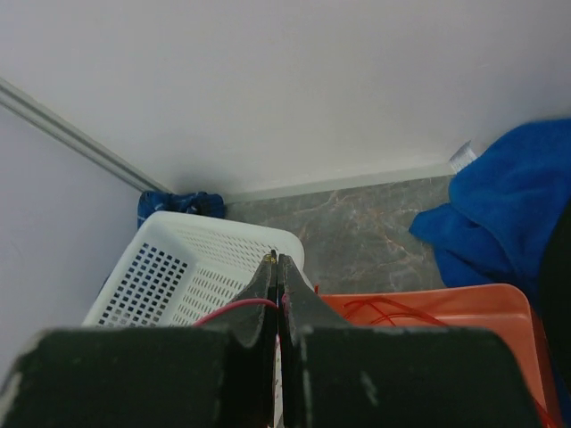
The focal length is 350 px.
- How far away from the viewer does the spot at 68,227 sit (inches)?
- 24.6 inches
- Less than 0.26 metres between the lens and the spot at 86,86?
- No
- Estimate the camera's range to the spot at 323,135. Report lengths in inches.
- 16.9 inches
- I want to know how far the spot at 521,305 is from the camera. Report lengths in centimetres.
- 23.0 centimetres
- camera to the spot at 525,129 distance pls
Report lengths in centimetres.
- 31.5 centimetres
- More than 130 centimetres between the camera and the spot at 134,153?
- No
